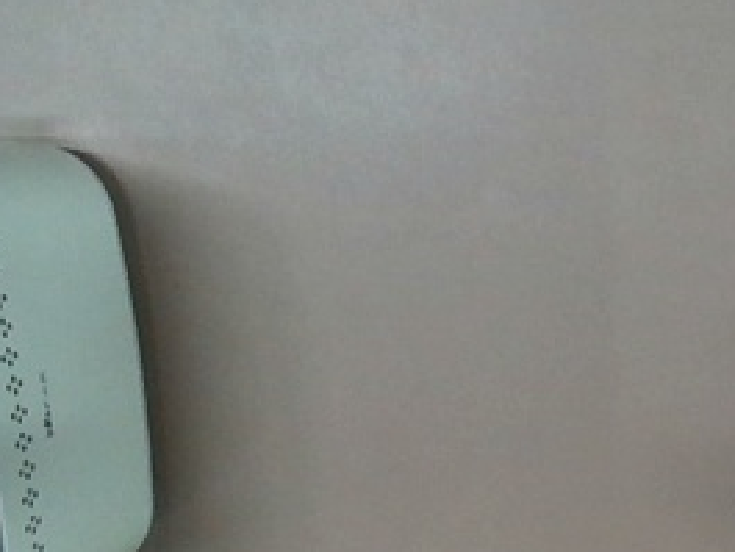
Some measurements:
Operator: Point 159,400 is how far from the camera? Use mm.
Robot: 663
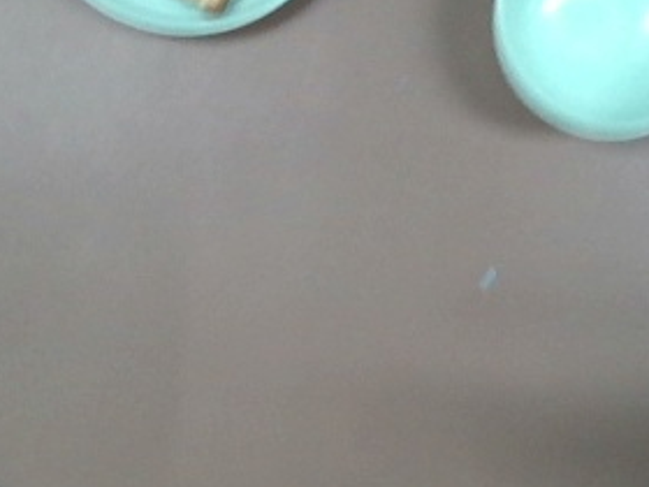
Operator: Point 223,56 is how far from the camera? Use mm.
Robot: 564
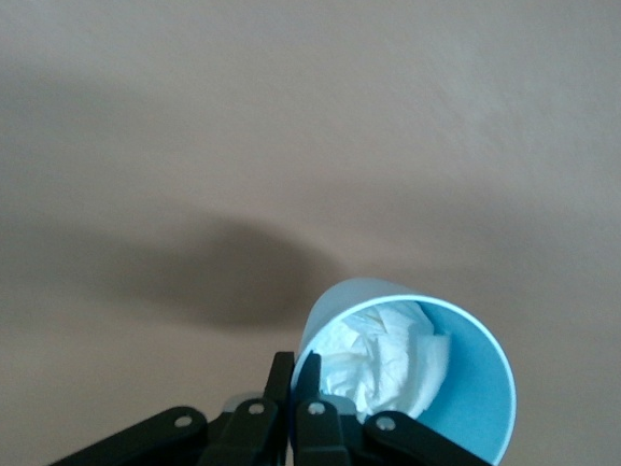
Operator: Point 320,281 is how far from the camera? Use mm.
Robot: 265
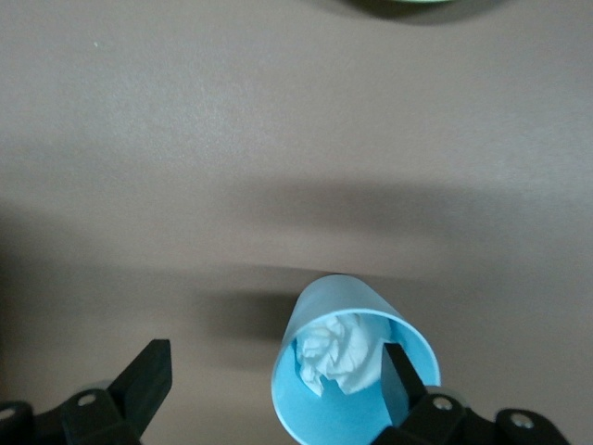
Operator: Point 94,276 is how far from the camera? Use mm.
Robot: 237
